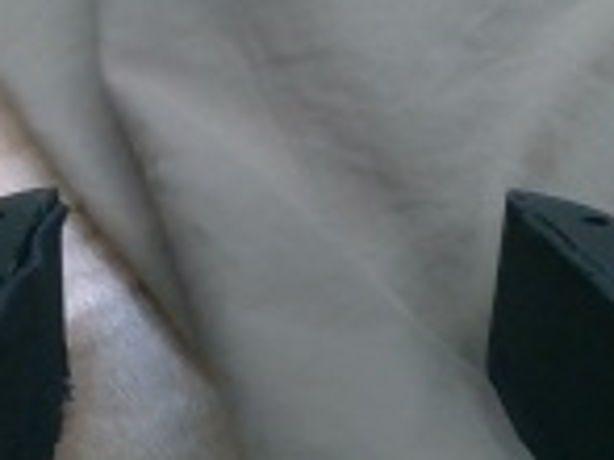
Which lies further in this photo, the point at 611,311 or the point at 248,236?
the point at 248,236

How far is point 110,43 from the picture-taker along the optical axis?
11.1 centimetres

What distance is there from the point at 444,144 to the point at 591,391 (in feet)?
0.125

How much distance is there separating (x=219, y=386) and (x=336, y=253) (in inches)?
0.76

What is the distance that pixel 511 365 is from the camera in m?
0.093

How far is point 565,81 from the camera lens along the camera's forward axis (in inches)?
4.64

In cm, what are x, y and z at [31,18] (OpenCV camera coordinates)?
(-3.7, -2.8, 11.7)

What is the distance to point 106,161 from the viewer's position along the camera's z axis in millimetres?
105

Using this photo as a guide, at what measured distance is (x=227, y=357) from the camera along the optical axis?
0.092 m

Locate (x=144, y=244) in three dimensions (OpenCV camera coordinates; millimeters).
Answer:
(-18, 2, 99)

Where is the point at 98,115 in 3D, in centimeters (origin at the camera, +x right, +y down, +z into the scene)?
(-2.6, -1.4, 10.9)

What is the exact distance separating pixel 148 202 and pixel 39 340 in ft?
0.083

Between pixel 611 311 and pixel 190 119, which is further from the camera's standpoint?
pixel 190 119

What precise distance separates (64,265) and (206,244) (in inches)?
0.65

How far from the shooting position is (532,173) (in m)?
0.110

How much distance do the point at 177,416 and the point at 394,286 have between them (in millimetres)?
28

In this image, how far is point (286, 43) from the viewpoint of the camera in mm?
112

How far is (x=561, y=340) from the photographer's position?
8.5 centimetres

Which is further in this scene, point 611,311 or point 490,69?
point 490,69

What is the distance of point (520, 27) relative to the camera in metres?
0.121

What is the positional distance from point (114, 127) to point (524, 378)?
0.054m
